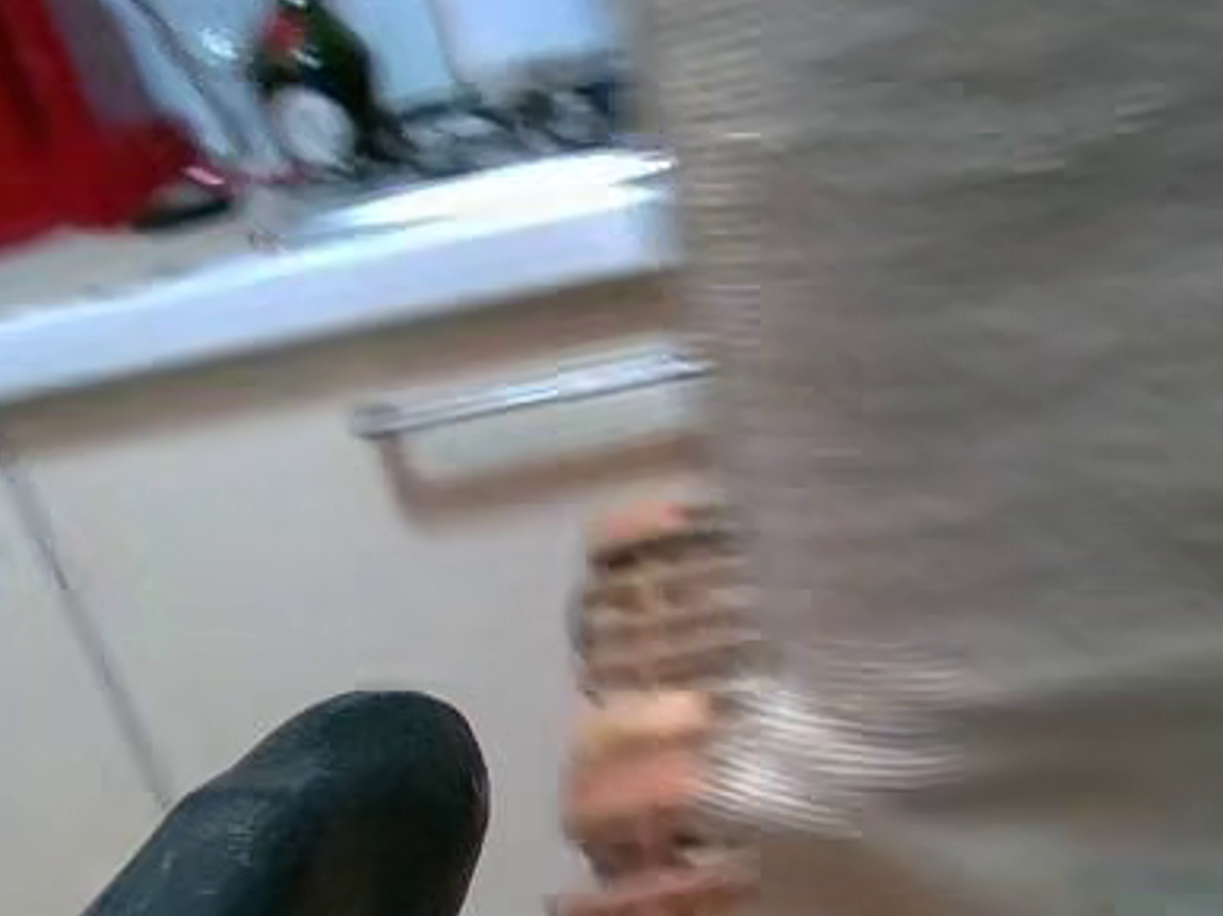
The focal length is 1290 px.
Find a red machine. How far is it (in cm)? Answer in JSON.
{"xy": [52, 134], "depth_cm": 87.4}
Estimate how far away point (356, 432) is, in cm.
66.1
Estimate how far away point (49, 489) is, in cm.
66.7
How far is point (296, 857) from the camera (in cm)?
7.2
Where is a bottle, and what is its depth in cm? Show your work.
Pixel: (312, 68)
Opposite edges: (256, 74), (356, 35)
Apparent size = sqrt((356 - 256)^2 + (74 - 35)^2) = 107 px
True size ≈ 7.9 cm
Depth = focal length * true size / apparent size = 1290 * 7.9 / 107 = 95.2 cm
